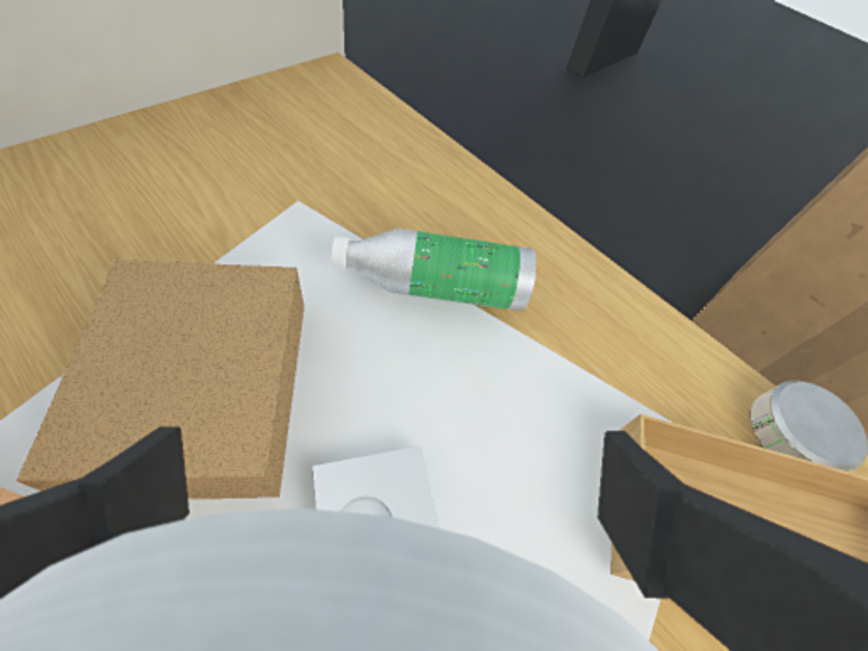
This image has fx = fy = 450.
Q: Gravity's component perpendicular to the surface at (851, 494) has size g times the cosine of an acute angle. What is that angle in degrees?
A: approximately 89 deg
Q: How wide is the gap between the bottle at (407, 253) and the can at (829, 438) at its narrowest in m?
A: approximately 0.236 m
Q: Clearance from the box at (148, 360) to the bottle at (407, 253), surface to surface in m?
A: approximately 0.039 m
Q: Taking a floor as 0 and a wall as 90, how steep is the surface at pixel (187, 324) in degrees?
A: approximately 0 deg
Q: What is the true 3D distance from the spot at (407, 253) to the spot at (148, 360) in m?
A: approximately 0.222 m
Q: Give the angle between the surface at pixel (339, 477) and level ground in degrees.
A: approximately 0 deg
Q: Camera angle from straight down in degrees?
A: approximately 34 deg
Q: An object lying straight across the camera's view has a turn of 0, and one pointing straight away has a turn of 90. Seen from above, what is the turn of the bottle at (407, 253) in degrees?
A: approximately 5 deg
